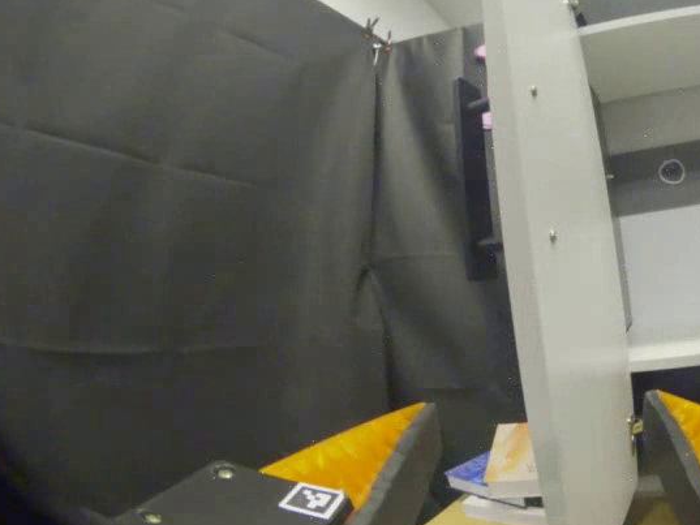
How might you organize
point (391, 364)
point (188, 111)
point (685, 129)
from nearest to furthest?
point (685, 129) → point (188, 111) → point (391, 364)

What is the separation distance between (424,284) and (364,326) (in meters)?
0.255

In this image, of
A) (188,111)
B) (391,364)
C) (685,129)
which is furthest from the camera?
(391,364)

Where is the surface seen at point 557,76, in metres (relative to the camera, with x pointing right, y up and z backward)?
(0.166, 0.181, -0.288)

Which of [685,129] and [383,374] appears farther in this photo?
[383,374]

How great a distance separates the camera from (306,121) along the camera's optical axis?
1.305 meters

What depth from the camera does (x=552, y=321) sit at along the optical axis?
0.689 feet

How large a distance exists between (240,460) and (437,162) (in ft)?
3.869

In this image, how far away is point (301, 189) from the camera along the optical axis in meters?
1.271

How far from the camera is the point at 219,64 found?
107.7cm

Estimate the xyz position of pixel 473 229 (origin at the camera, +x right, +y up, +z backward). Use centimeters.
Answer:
(8.2, 2.4, -26.7)

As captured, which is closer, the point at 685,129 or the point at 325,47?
the point at 685,129

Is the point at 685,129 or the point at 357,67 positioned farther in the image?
the point at 357,67

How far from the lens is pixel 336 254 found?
52.64 inches

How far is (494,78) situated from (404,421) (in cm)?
21.4

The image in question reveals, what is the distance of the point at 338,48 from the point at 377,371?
1325mm

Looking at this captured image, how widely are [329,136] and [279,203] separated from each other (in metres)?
0.348

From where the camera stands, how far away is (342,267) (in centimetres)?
134.2

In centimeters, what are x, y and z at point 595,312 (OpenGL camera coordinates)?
(18.6, -5.0, -28.4)

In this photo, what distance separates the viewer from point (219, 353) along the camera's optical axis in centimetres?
104.0

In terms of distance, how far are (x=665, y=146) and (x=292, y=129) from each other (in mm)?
1059

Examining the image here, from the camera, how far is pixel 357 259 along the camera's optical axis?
1.392 metres

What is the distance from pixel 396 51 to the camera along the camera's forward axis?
4.629 feet
